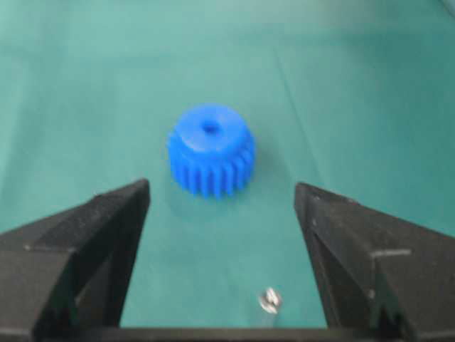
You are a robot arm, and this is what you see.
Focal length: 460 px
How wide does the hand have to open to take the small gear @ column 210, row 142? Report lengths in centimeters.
6.3 centimeters wide.
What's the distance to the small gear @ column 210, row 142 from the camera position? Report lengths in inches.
Somewhere near 12.7 inches.
